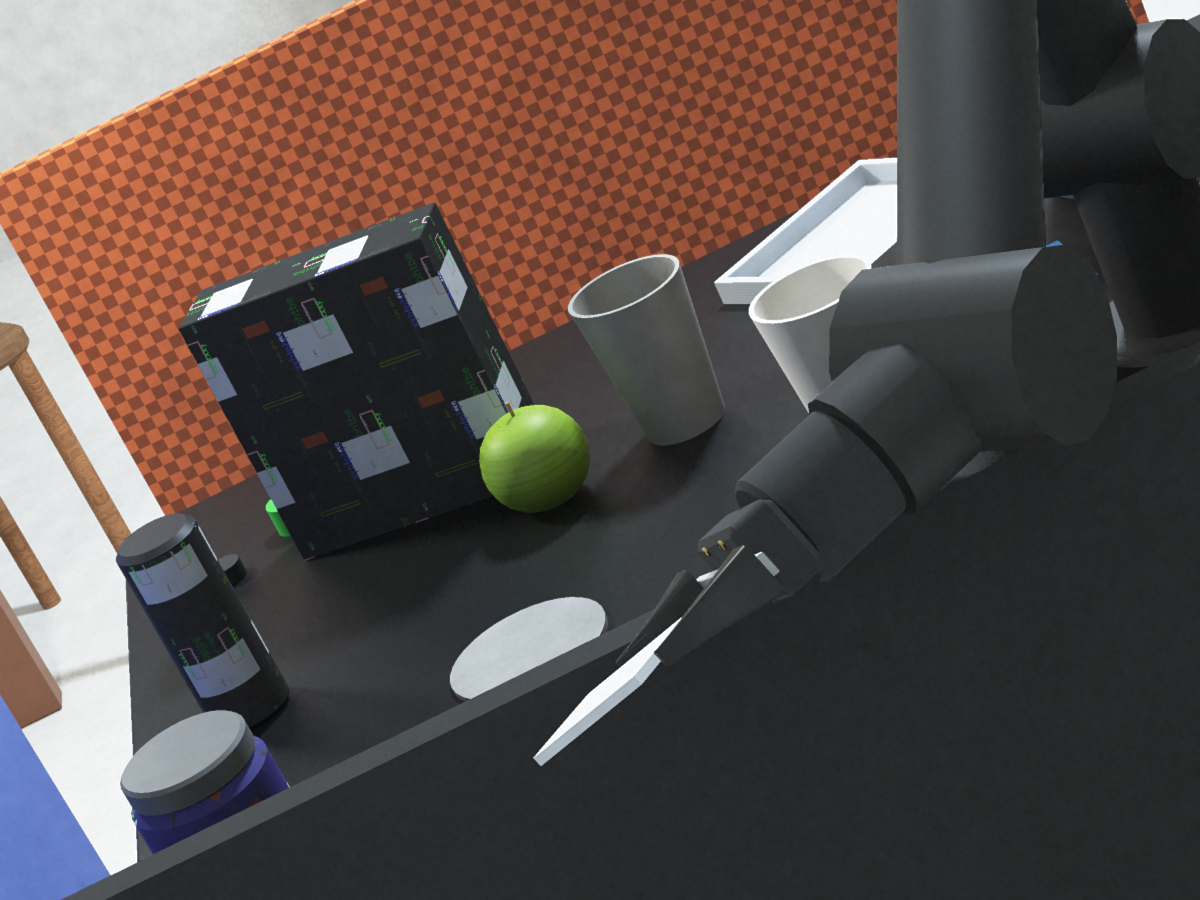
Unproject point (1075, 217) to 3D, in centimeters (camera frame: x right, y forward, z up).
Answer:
(31.7, 176.9, 15.5)

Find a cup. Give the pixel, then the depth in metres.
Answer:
(651, 346), 1.683 metres

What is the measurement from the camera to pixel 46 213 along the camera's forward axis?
220.1 centimetres

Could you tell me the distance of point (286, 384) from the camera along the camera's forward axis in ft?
5.730

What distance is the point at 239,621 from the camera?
1599mm

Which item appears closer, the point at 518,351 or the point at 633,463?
the point at 633,463

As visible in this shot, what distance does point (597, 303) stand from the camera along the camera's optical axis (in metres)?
1.735

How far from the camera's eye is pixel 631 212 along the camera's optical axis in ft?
7.524

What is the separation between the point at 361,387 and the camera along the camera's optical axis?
1742 mm

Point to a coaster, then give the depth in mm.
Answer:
[525,643], 1555 mm

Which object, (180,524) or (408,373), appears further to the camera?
(408,373)

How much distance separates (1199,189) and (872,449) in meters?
0.417

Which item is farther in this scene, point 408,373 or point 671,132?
point 671,132

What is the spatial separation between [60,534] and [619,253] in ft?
5.896

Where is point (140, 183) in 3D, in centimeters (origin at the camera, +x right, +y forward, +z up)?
(-38.2, 220.7, 22.1)

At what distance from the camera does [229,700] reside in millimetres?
1603

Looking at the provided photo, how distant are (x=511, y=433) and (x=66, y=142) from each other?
2.251ft

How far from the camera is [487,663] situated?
1553 mm

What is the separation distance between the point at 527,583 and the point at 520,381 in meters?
0.203
